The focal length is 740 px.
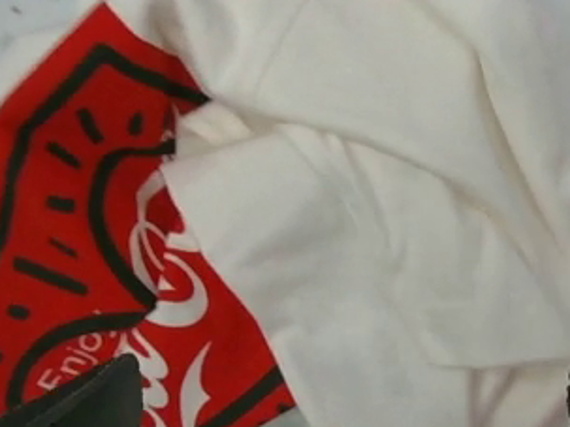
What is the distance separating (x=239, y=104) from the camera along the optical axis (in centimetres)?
29.1

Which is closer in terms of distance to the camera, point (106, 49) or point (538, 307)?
point (538, 307)

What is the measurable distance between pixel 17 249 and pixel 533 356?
220 mm

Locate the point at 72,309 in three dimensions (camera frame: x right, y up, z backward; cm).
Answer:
(-9.3, -4.3, -33.5)

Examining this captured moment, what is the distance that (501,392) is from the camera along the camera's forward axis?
280mm

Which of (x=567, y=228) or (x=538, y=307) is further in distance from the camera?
(x=567, y=228)

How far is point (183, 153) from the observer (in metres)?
0.34

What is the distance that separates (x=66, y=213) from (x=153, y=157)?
46 mm

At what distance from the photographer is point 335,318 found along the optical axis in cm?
29.3

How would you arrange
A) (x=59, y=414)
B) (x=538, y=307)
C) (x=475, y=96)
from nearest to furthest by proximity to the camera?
(x=59, y=414), (x=538, y=307), (x=475, y=96)

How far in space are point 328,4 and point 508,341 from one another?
0.14 meters

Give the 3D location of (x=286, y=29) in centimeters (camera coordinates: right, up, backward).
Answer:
(0.1, 6.9, -29.0)

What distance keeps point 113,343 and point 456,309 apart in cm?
15.5

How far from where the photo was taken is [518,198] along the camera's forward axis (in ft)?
0.91

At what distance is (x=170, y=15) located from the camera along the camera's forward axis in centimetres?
28.8

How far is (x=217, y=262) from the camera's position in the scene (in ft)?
0.96

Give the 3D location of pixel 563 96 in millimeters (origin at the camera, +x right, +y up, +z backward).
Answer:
(110, 46, -287)

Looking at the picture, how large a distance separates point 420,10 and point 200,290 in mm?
142

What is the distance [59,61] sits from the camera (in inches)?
11.66

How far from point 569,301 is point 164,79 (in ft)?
0.61

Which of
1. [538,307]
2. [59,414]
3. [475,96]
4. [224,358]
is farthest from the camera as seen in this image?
[224,358]

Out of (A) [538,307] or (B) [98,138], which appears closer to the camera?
(A) [538,307]

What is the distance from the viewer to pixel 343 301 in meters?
0.29
